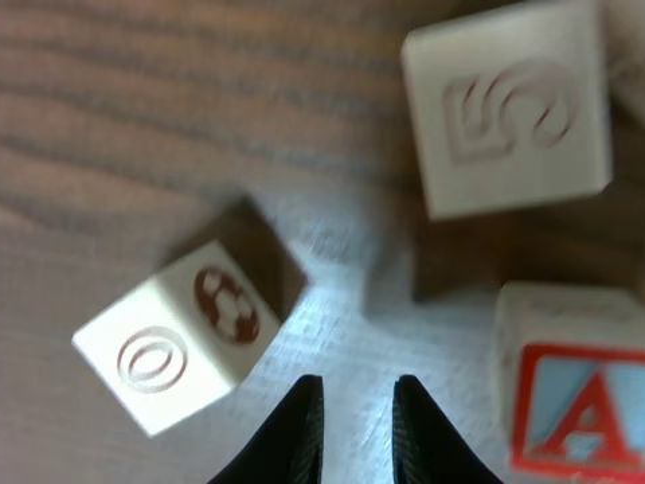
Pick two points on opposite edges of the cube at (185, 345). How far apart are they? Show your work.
True size ≈ 3.0 cm
Edge pixels: (140, 284), (223, 396)
Size in pixels = √((223 − 140)² + (396 − 284)²) = 139 px
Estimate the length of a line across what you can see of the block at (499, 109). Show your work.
True size ≈ 3.0 cm
Edge pixels: (414, 124), (606, 91)
Size in pixels = √((606 − 414)² + (124 − 91)²) = 195 px
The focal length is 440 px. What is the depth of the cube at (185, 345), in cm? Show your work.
Distance = focal length × true size / size in pixels = 440 × 3.0 / 139 = 9.5 cm
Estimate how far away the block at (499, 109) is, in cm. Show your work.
Distance = focal length × true size / size in pixels = 440 × 3.0 / 195 = 6.8 cm
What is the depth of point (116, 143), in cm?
11.6
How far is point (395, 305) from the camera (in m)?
0.115
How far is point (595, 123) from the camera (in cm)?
6.8
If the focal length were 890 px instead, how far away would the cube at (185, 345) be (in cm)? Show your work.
Distance = focal length × true size / size in pixels = 890 × 3.0 / 139 = 19.2 cm
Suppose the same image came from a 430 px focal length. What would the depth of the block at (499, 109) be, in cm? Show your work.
Distance = focal length × true size / size in pixels = 430 × 3.0 / 195 = 6.6 cm
